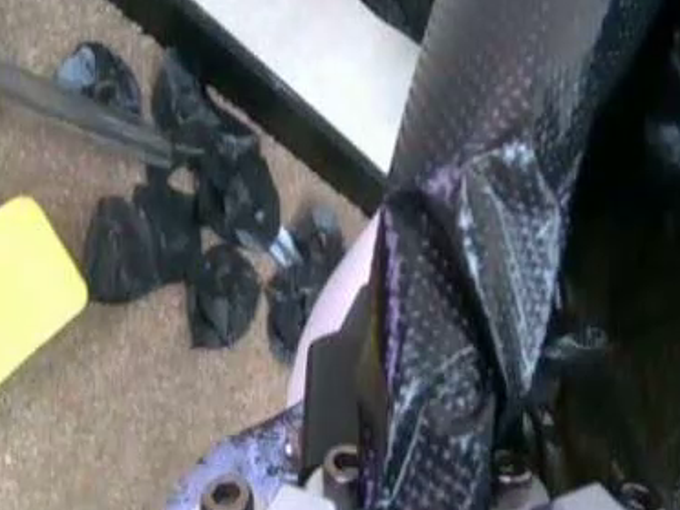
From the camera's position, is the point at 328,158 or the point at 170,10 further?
the point at 328,158

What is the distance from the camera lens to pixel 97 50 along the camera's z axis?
0.453 meters

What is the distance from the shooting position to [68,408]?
15.70 inches

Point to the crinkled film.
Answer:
(443,373)

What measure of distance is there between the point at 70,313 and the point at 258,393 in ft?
0.576

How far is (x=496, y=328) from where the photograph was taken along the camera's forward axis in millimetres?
84

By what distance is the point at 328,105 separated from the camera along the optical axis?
517 millimetres

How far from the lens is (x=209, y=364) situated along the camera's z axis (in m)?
0.480

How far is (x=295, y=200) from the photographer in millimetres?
568

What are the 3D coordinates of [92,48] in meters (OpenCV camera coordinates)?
(-0.184, -0.114, 0.451)

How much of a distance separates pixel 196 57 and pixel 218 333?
0.560ft

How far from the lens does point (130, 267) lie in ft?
1.450

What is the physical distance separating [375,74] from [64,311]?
0.870ft

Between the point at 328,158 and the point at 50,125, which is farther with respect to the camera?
the point at 328,158

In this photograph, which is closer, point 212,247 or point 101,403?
point 101,403

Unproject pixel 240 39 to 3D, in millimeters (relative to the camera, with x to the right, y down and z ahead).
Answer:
(-79, -127, 482)

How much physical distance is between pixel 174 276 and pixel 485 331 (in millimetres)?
413

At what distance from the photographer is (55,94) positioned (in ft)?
1.312
